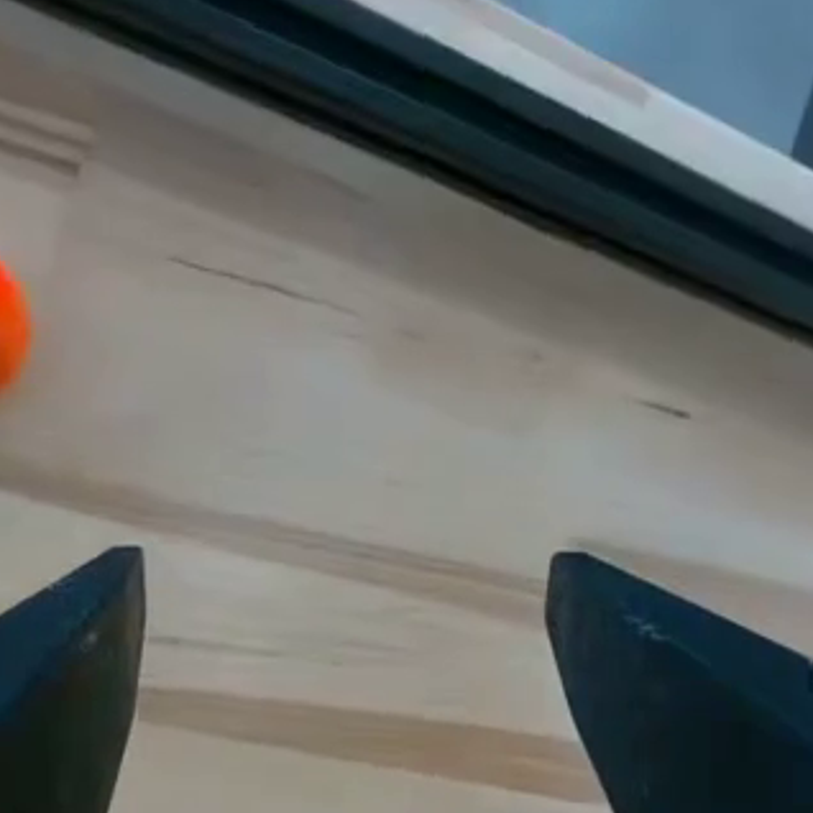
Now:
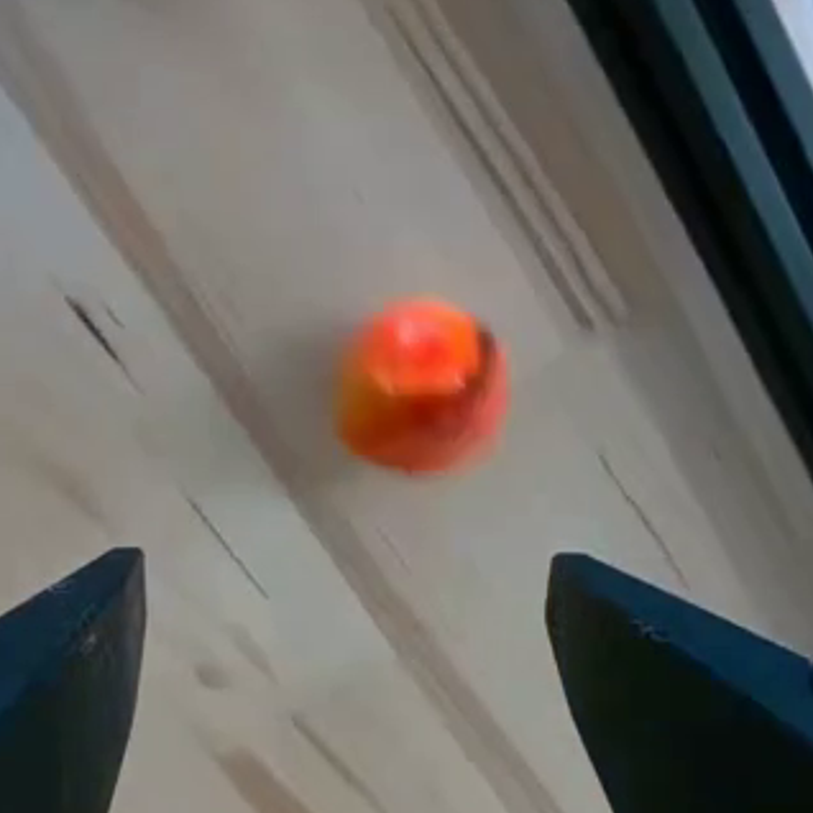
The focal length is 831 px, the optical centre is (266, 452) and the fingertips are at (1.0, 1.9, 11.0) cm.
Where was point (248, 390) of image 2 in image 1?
out of view
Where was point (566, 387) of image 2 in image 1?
[93, 228]
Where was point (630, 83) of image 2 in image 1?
out of view
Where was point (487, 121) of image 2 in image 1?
out of view
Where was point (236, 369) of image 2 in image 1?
out of view
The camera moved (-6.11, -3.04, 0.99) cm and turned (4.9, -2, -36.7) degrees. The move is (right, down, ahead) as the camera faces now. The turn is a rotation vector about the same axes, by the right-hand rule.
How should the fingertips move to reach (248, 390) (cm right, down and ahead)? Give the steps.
Same point in image 1: out of view, so can't triangulate
Depth by eye: about 15.9 cm
Right of the camera = (x - centre x) * depth / focal length = (248 - 266) * 15.9 / 831 = -0.3 cm
Down from the camera = (y - centre y) * depth / focal length = (390 - 452) * 15.9 / 831 = -1.2 cm
Offset = (right, down, depth) - fingertips = (-0.3, -1.2, 15.9) - (1.0, 1.9, 11.0) = (-1.3, -3.1, 4.9) cm
Would closing now pinch that exact spot? no
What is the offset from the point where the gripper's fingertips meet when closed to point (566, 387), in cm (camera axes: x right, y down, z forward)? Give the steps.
Same point in image 1: (93, 228)
Lens distortion: small
Corrected for the turn = (93, 228) rotated by (-4.9, 2, 36.7) degrees = (266, 251)
Parallax in x = 266 - 566 = -300 px
Pixels from centre = 266 - 266 = 0 px
Depth = (focal length * move right - pixels from centre * move ahead) / parallax = (831 * (-6.11) - 0 * 0.99) / (-300) = (-5077.41 - 0) / (-300) = -5077.41 / (-300) = 16.9 cm
Right of the camera = (x - centre x) * depth / focal length = (566 - 266) * 16.9 / 831 = 6.1 cm
Down from the camera = (y - centre y) * depth / focal length = (387 - 452) * 16.9 / 831 = -1.3 cm
Offset = (right, down, depth) - fingertips = (6.1, -1.3, 16.9) - (1.0, 1.9, 11.0) = (5.1, -3.2, 5.9) cm
Would closing now pinch that exact spot? no
